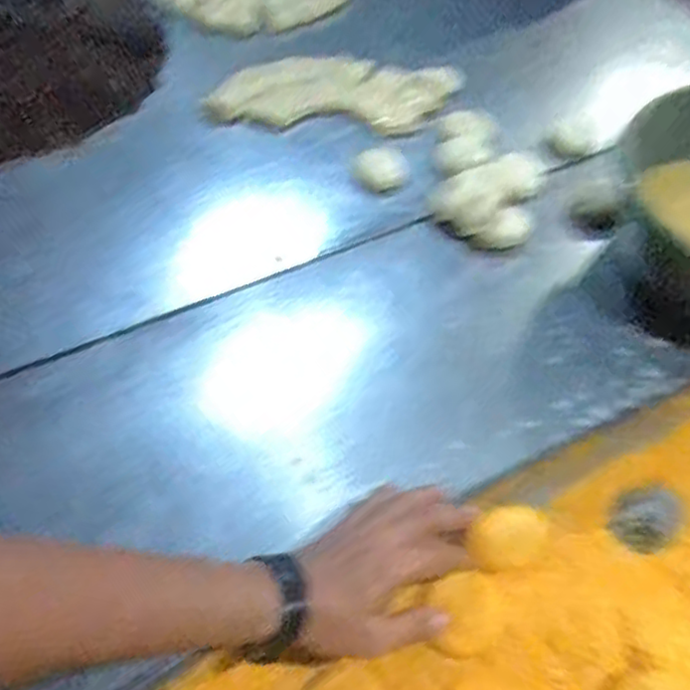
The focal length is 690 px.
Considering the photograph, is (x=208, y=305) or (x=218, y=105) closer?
(x=208, y=305)

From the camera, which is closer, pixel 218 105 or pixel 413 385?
pixel 413 385

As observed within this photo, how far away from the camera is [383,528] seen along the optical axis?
0.467 meters

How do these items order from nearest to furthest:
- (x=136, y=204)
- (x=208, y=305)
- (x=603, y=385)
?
(x=603, y=385) < (x=208, y=305) < (x=136, y=204)

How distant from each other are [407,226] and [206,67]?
44.2 cm

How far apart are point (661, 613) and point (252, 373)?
40.0 cm

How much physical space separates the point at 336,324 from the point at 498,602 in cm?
31.5

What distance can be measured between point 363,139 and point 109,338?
1.334 ft

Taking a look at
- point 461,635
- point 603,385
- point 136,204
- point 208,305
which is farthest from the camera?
point 136,204

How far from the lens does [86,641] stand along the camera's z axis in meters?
0.362

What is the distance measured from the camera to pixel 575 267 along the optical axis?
2.467 ft

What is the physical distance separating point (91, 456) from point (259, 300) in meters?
0.229

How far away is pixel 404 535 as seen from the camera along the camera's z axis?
470 millimetres

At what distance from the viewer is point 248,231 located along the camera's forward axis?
0.801m

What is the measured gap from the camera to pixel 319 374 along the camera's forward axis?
26.51 inches

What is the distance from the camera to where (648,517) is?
569 mm

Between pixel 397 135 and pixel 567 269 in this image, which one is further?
pixel 397 135

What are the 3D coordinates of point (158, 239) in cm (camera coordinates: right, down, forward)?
(-21.3, -12.1, 79.4)

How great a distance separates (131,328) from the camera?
71.8 cm

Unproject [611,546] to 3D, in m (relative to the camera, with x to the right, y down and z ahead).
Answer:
(0.211, 0.159, 0.548)

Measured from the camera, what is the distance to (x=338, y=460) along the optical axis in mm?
615

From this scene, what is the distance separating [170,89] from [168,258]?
1.107 feet

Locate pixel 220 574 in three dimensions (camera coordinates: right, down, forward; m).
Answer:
(-0.075, 0.137, 0.416)
